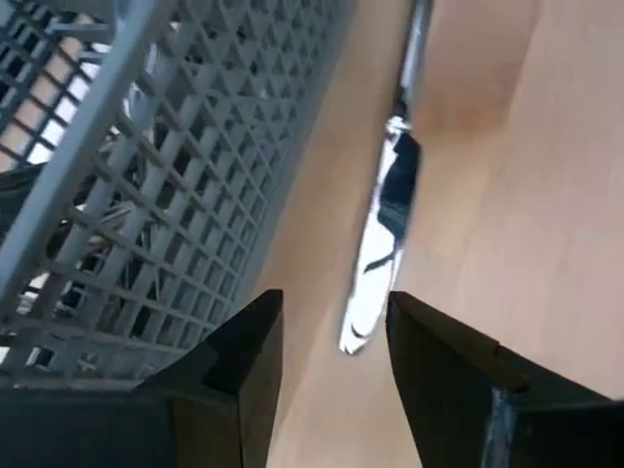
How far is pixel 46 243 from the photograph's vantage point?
0.09m

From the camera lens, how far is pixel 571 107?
202 millimetres

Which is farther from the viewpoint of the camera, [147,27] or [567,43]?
[567,43]

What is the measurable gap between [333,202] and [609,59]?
5.75 inches

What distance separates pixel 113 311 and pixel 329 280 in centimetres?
9.8

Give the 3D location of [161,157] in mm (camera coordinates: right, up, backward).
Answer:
(-44, 22, -119)

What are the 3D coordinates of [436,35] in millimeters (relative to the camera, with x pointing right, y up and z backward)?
(65, 105, -228)

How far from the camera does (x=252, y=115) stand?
0.17m

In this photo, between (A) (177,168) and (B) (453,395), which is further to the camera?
(A) (177,168)

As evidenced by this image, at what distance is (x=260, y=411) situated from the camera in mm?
77

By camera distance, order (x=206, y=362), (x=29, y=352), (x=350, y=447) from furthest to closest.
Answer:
(x=350, y=447)
(x=29, y=352)
(x=206, y=362)

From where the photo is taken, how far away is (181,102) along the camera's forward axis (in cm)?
12.8

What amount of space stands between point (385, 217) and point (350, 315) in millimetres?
48

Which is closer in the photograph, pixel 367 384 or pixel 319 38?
pixel 367 384

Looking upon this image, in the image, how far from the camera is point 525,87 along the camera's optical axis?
209mm

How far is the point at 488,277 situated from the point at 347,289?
0.193 feet

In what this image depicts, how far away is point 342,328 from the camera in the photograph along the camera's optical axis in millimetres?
183

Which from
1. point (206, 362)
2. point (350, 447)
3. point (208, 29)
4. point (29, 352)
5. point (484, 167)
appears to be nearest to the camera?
point (206, 362)

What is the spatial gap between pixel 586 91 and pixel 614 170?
0.137ft

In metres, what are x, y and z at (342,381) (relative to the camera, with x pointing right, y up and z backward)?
(0.012, -0.061, -0.175)

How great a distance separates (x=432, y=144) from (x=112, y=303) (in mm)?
158

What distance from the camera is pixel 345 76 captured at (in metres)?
0.23

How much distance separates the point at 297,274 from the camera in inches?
7.66
